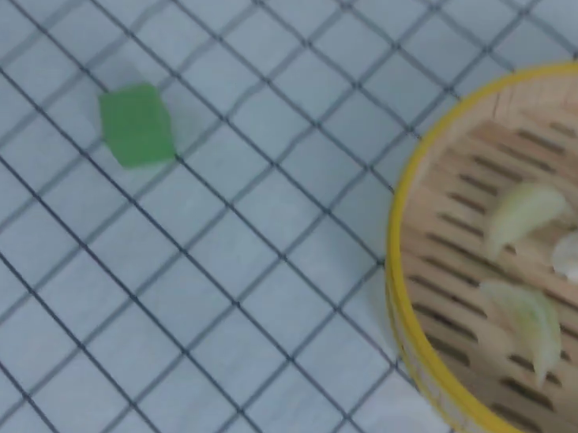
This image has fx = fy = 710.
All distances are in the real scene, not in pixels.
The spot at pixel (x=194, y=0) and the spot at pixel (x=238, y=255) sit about 208mm from each other.
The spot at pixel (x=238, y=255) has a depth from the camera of 467mm.
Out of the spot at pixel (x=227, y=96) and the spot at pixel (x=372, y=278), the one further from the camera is the spot at pixel (x=227, y=96).
